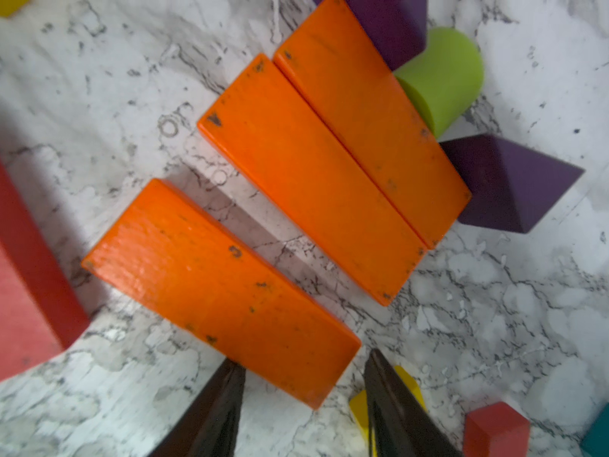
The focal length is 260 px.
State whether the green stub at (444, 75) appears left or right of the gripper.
Right.
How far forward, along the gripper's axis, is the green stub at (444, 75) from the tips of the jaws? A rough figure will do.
Around 4 centimeters.
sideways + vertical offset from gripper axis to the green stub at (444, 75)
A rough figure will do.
5 centimeters right and 9 centimeters up.
